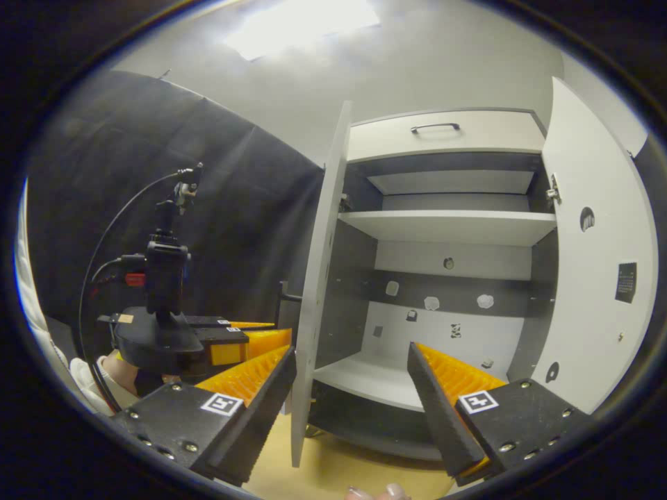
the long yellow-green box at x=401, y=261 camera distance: not in frame
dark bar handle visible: 1
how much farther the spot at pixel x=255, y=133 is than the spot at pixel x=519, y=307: 16.6 inches
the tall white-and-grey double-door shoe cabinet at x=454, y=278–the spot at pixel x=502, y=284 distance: 6.0 inches
